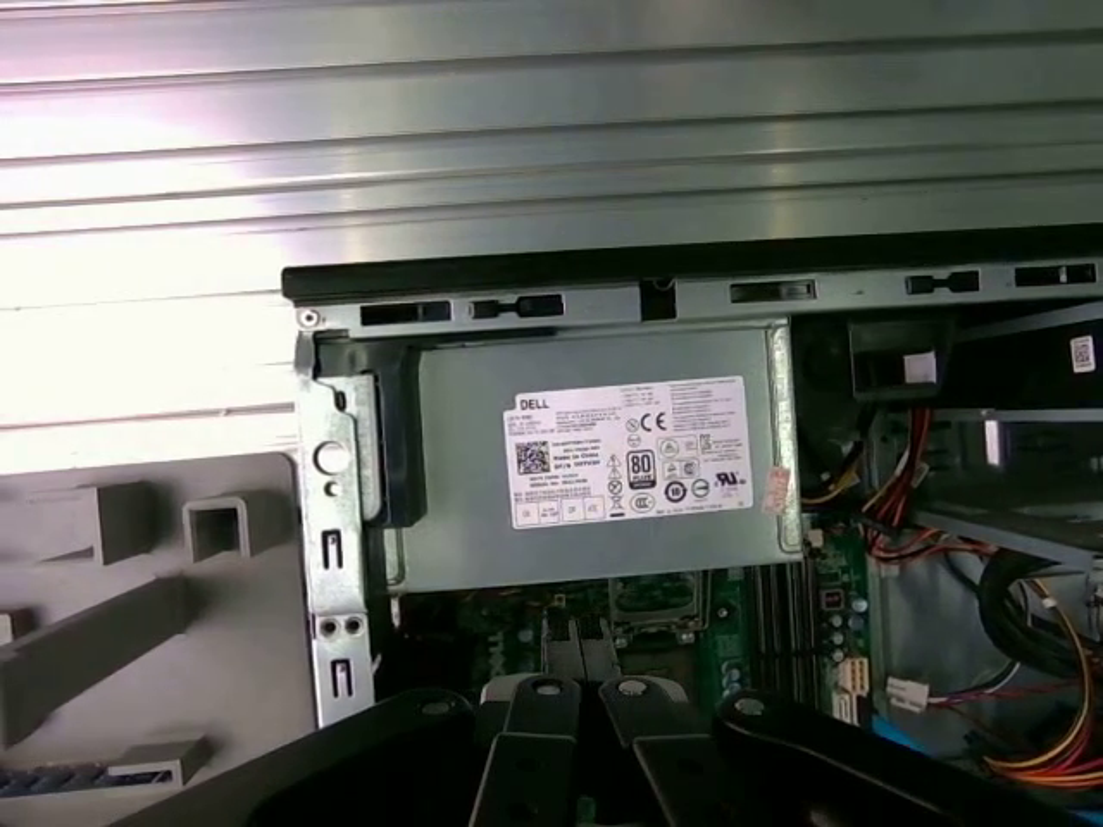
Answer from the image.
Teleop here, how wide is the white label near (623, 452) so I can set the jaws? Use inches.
1.6

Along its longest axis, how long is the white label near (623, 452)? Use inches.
3.0

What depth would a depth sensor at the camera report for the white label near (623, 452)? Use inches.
8.5

